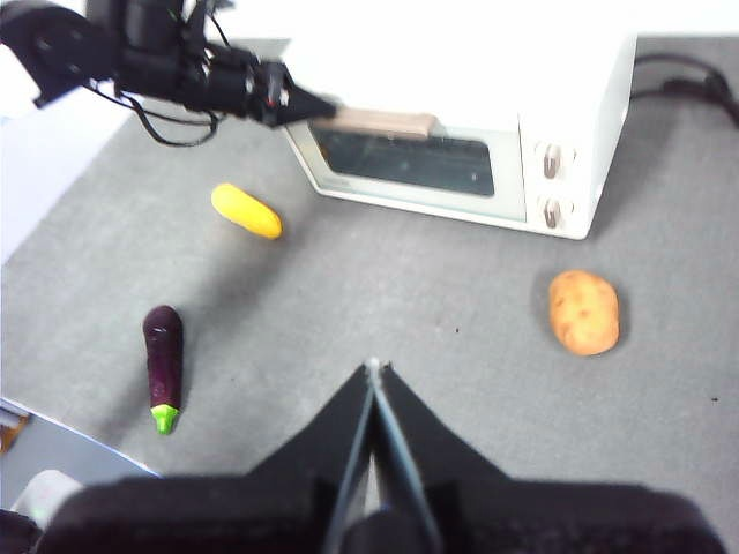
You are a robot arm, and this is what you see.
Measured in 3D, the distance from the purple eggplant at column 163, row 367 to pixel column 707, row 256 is 61.8 cm.
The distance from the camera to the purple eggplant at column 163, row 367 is 61.9 cm.
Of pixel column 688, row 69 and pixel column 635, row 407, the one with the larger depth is pixel column 688, row 69.
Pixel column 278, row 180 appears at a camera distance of 79.6 cm.
